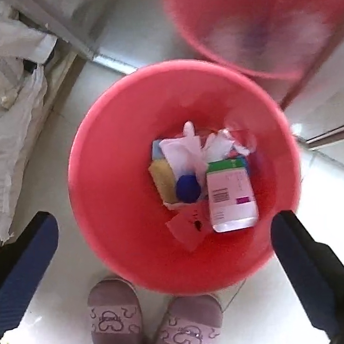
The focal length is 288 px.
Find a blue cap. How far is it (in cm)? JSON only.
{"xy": [188, 188], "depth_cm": 43.5}
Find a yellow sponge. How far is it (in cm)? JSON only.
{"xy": [164, 181], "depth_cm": 45.2}
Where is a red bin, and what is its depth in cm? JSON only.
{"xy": [116, 143], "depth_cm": 37.8}
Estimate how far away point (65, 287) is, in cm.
55.9
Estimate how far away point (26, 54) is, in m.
0.397
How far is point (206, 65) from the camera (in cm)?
29.5
